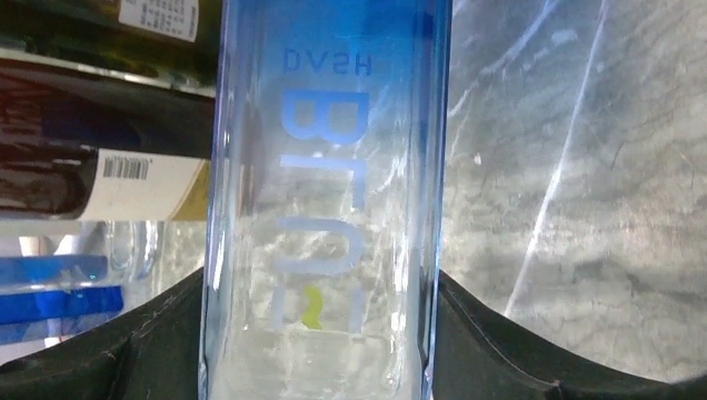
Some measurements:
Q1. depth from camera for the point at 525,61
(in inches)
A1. About 7.5 in

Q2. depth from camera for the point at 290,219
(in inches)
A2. About 4.6 in

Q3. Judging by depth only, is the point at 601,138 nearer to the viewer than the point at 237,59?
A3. No

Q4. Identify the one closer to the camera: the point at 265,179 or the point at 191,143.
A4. The point at 265,179

